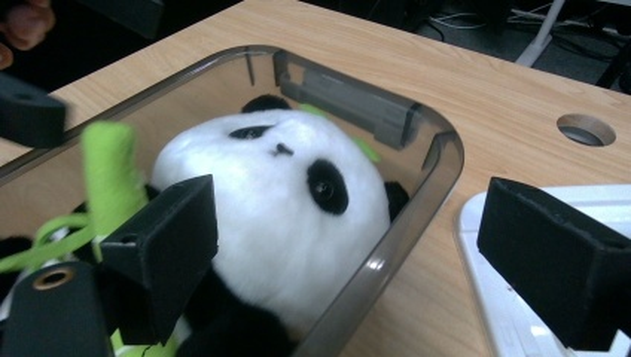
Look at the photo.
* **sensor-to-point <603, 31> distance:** 1.58m
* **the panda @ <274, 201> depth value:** 0.14m
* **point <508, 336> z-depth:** 0.20m
